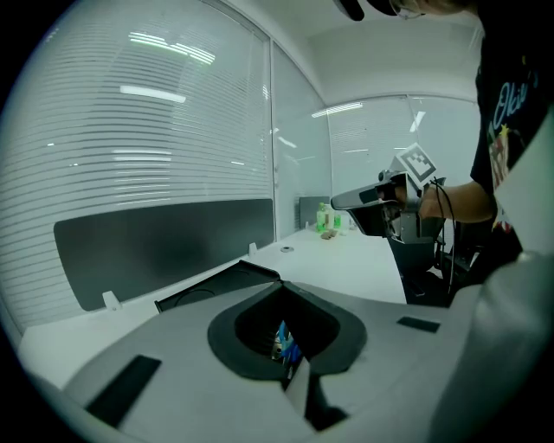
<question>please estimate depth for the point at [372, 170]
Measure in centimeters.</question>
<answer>140.2 cm</answer>
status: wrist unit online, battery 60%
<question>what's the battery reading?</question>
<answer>60%</answer>
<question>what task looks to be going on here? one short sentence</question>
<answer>Someone at a white desk seems to be working with a hand-held device that has a square marker on it, but the exact task isn't clear.</answer>
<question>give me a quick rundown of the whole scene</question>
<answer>It's a bright office-like room with glass partitions and blinds, and a long white desk with dark divider panels. A person in a dark printed T-shirt stands at the right with a dark device carrying a black-and-white square marker. A few small greenish items sit toward the far end of the desk.</answer>
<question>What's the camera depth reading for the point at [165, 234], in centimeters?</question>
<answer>29.8 cm</answer>
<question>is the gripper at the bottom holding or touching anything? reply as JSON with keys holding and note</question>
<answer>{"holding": null, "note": "something small, blue and white shows in the dark opening, but can't tell if it's gripped"}</answer>
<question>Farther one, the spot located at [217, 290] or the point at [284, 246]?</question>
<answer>the point at [284, 246]</answer>
